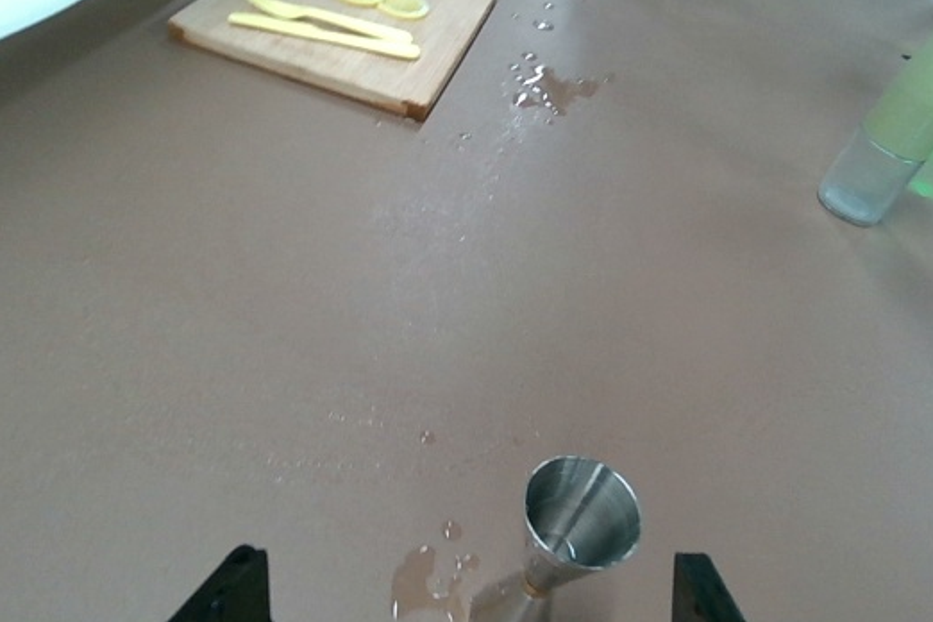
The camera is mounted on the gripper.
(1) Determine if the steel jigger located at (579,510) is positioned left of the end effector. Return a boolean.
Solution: false
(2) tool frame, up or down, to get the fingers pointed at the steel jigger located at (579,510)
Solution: down
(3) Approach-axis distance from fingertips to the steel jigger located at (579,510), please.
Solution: about 122 millimetres
